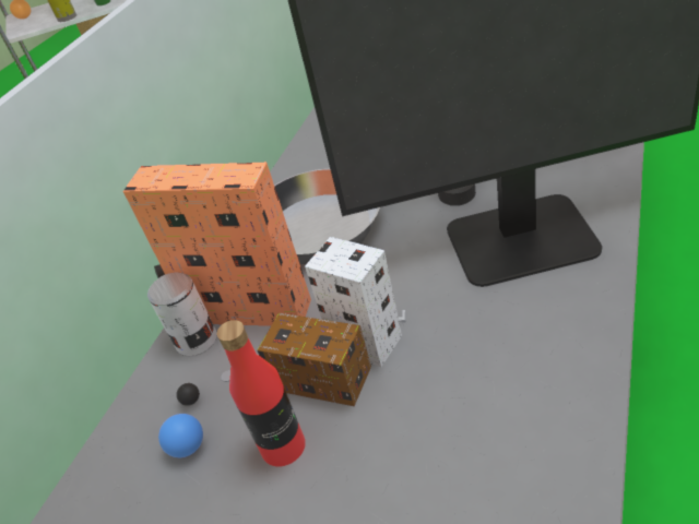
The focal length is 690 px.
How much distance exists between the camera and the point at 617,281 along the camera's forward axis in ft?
3.324

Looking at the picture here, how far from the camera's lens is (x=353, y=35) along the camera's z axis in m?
0.849

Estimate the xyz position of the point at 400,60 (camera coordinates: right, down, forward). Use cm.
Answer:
(6.5, -25.9, 88.0)

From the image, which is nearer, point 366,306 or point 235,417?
point 366,306

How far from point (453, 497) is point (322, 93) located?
1.738ft

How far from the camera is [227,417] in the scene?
3.174ft

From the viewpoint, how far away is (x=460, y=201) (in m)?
1.205

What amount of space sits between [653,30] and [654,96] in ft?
0.345

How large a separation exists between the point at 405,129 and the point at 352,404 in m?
0.384

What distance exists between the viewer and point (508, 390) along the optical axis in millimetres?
909

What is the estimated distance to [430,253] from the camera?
1137mm

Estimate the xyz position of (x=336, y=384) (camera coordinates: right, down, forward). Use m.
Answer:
(-0.016, 0.163, 0.915)

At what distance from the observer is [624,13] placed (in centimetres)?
88.3

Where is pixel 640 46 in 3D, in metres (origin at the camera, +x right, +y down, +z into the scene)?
(0.397, -0.294, 0.917)

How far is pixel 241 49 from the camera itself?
190.5 centimetres

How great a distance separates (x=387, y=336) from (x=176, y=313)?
0.305m

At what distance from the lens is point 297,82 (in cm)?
223.2

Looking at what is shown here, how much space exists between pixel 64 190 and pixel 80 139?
4.28 inches

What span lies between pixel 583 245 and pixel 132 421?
728 mm
